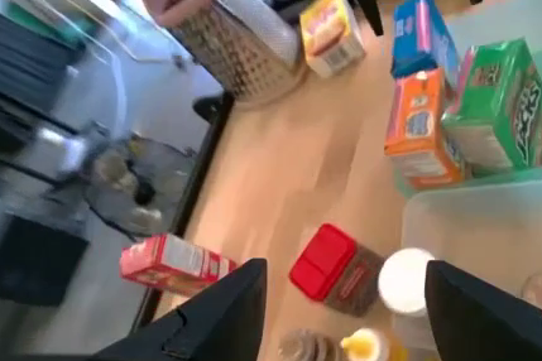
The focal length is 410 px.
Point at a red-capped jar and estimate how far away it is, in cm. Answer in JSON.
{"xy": [327, 265], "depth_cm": 35.8}
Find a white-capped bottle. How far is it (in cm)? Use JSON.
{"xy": [403, 282], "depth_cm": 27.9}
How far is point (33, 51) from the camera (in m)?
3.688
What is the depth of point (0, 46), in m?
3.477
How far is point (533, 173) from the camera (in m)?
0.298
